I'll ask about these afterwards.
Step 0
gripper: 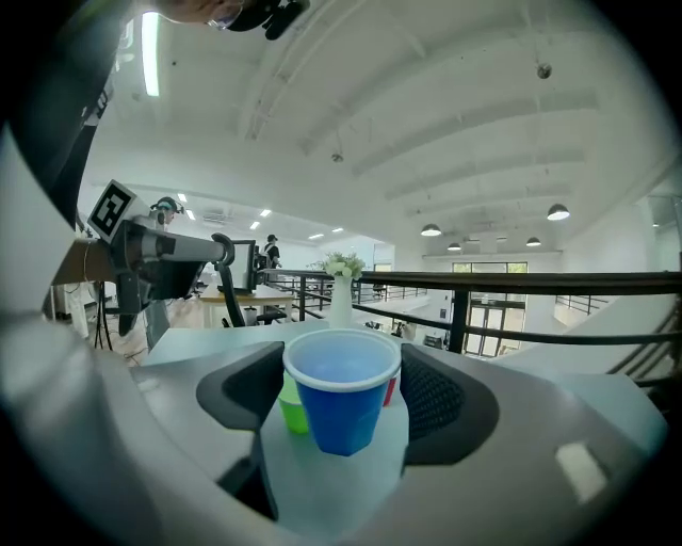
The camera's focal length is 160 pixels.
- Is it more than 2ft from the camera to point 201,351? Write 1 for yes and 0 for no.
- 0
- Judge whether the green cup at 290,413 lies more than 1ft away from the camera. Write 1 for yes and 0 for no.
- 0
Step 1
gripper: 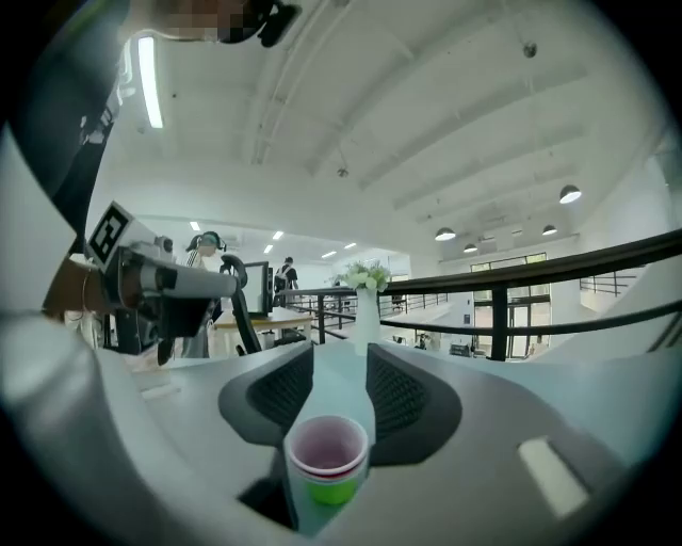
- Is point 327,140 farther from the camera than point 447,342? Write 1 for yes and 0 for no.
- 0
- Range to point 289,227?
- Roughly 10.6ft
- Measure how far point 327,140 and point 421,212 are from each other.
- Roughly 13.4ft
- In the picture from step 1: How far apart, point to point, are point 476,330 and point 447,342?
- Roughly 24.3ft
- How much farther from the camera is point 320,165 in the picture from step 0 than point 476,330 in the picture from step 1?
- 9.6ft
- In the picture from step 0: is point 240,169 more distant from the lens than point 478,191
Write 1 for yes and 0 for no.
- 0
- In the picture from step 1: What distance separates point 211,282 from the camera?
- Roughly 0.5ft
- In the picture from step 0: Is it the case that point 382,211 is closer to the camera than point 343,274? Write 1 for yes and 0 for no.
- 0
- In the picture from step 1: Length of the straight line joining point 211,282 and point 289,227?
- Roughly 11.0ft
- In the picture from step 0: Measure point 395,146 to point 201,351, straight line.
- Roughly 13.9ft
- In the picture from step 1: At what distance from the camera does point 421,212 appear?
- Roughly 17.0ft
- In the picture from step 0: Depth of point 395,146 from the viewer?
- Roughly 9.7ft
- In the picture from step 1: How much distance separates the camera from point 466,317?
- Roughly 19.6ft
